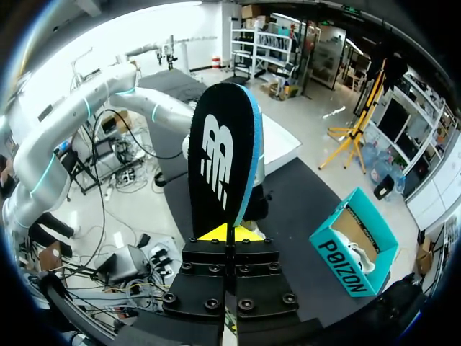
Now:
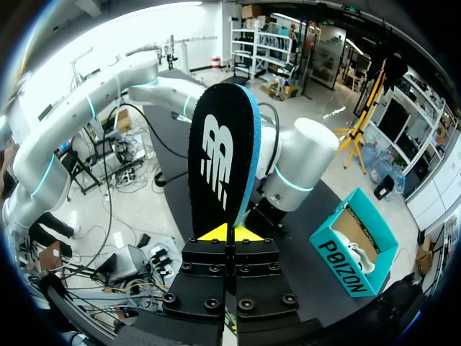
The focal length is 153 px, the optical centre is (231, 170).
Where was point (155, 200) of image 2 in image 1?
[155, 200]
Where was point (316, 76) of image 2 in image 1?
[316, 76]
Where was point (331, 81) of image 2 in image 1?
[331, 81]
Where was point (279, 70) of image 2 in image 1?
[278, 70]
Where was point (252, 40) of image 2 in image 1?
[252, 40]
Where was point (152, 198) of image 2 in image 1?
[152, 198]
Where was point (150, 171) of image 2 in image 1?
[150, 171]
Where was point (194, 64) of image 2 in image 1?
[193, 64]
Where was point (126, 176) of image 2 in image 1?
[126, 177]
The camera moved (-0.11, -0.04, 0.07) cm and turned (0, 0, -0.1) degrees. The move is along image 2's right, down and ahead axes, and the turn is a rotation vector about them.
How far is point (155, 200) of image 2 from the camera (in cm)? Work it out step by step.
Match in image 1: (155, 200)
Lens distortion: too large to triangulate
Depth ≈ 144.1 cm
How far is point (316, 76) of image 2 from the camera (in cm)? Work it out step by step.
Match in image 1: (316, 76)
Lens distortion: too large to triangulate
Depth ≈ 433.5 cm
